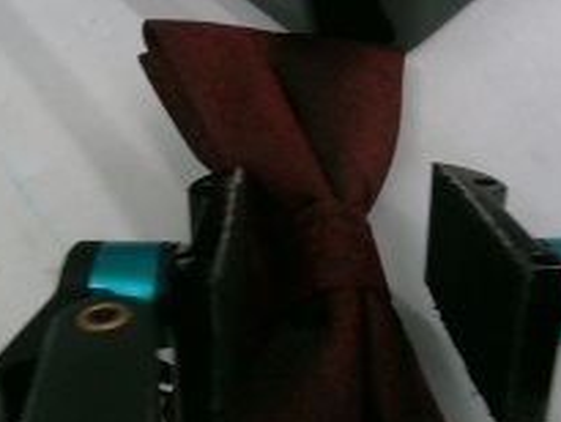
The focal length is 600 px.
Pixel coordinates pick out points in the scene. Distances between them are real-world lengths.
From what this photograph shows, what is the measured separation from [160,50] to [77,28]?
79 mm

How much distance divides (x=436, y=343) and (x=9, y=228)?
100 millimetres

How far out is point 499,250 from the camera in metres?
0.075

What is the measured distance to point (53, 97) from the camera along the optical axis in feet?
0.520

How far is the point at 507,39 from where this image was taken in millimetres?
140

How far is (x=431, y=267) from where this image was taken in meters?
0.101

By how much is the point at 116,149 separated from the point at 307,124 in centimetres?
6.5

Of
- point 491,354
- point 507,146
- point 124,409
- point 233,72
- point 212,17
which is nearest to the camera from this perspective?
point 124,409

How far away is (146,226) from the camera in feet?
0.441

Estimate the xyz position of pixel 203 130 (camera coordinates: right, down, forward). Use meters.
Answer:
(-0.013, -0.014, 0.099)

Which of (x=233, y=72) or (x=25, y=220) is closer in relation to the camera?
(x=233, y=72)

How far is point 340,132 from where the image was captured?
0.099m

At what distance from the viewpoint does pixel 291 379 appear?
72mm

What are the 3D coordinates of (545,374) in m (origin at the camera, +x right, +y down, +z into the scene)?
(0.032, 0.020, 0.072)

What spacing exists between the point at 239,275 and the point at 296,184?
0.064 feet

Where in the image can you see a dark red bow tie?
(302,223)

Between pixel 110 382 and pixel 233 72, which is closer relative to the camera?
pixel 110 382

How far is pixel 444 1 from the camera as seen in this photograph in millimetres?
136
